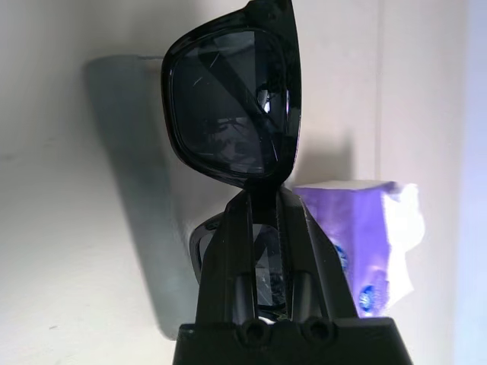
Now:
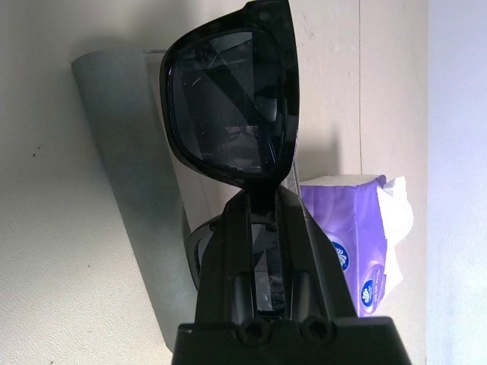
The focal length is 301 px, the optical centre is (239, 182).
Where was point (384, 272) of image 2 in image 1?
[386, 279]
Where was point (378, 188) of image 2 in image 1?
[382, 193]
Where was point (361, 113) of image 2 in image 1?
[379, 119]
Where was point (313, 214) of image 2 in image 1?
[315, 216]
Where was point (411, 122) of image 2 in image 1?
[440, 130]
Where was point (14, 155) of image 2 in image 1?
[30, 145]
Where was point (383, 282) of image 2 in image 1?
[385, 288]
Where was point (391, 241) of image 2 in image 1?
[396, 247]
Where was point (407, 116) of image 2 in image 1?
[435, 124]
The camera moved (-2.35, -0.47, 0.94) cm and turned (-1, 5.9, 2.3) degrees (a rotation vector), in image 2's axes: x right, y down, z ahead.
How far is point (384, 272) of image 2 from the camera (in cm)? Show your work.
Match in image 1: (386, 279)
Lens distortion: small
With the camera's turn undone = (386, 279) rotated by (1, -5.9, -2.3) degrees = (352, 264)
Parallax in x = 352 - 384 = -32 px
Pixels from centre = 352 - 239 = 113 px
Depth = (focal length * move right - pixels from centre * move ahead) / parallax = (301 * (-2.35) - 113 * 0.94) / (-32) = (-707.35 - 106.22) / (-32) = -813.57 / (-32) = 25.4 cm
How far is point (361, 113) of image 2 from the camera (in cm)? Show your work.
Match in image 1: (379, 119)
Lens distortion: small
With the camera's turn undone = (379, 119) rotated by (1, -5.9, -2.3) degrees = (341, 111)
Parallax in x = 341 - 361 = -20 px
Pixels from centre = 341 - 239 = 102 px
Depth = (focal length * move right - pixels from centre * move ahead) / parallax = (301 * (-2.35) - 102 * 0.94) / (-20) = (-707.35 - 95.88) / (-20) = -803.23 / (-20) = 40.2 cm
